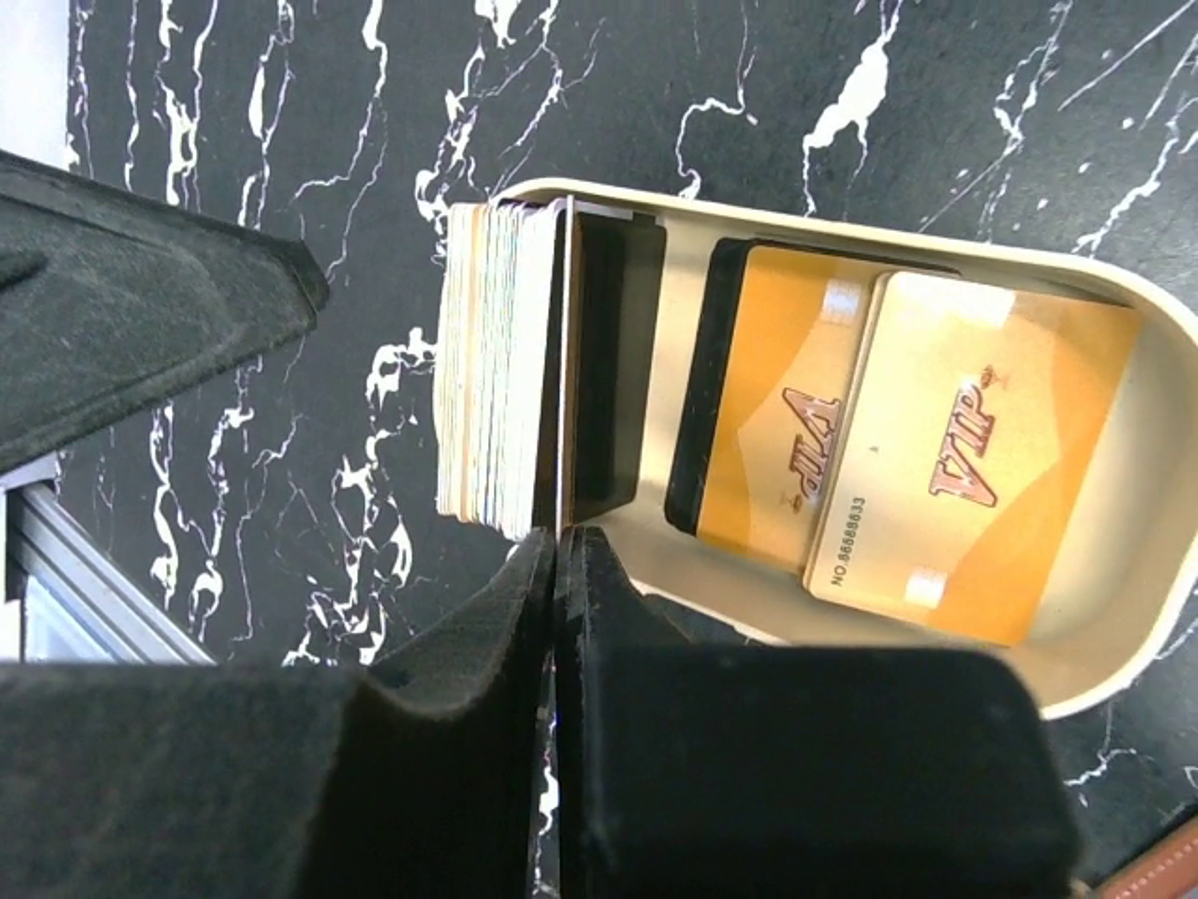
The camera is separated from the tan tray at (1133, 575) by 160 millimetres.
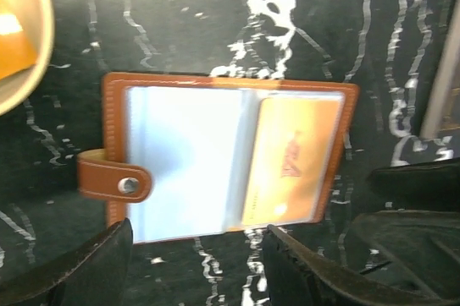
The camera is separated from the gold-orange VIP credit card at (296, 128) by 206 millimetres.
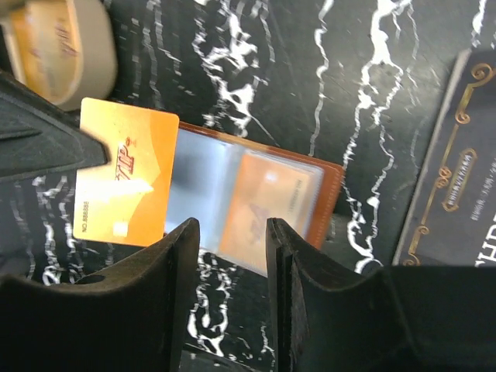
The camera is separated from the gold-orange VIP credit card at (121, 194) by 181 millimetres.
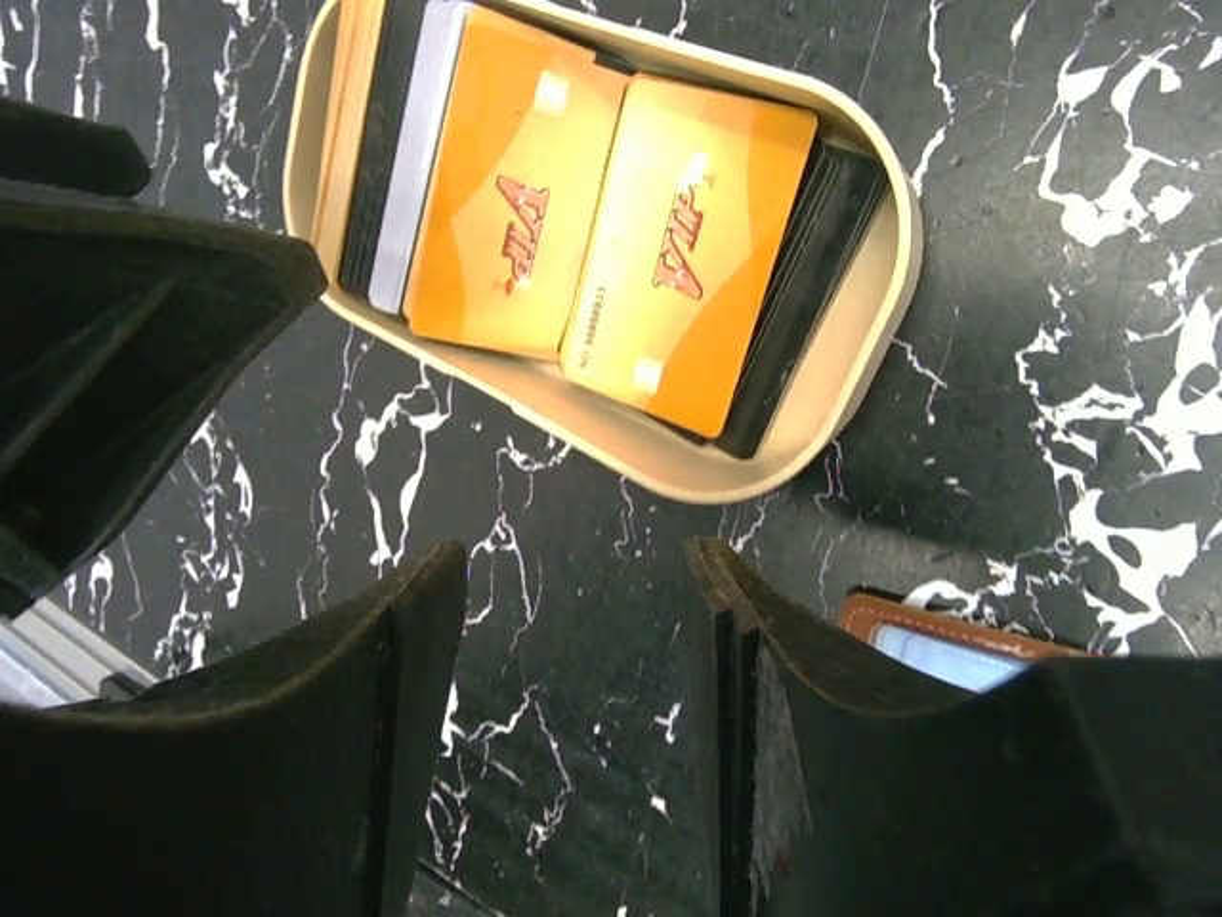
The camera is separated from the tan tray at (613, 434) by 212 millimetres.
